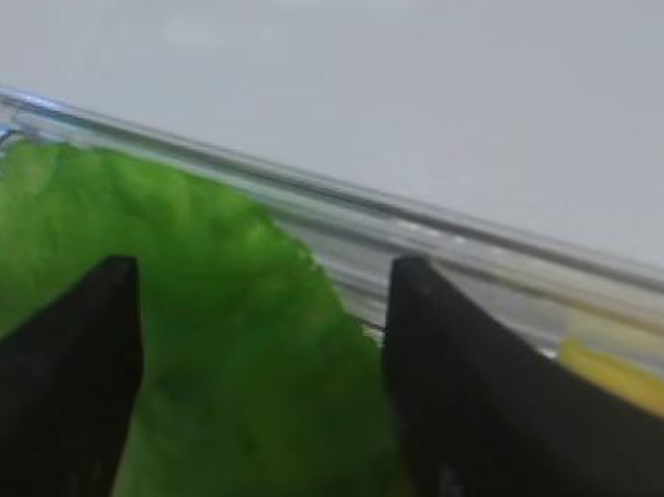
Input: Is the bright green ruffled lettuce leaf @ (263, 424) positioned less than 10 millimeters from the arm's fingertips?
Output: No.
